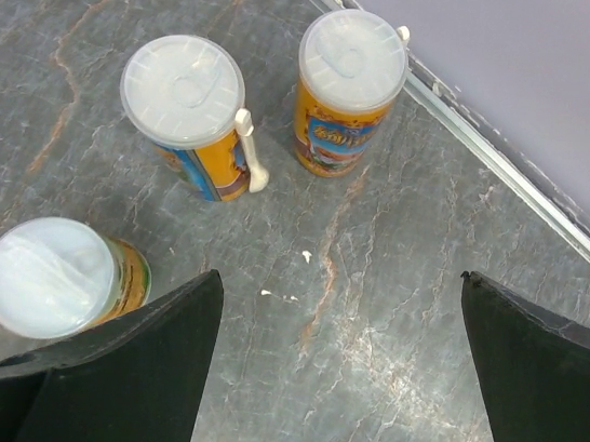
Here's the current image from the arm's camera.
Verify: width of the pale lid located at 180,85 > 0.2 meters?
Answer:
No.
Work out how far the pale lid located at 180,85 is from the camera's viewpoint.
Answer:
About 0.229 meters.
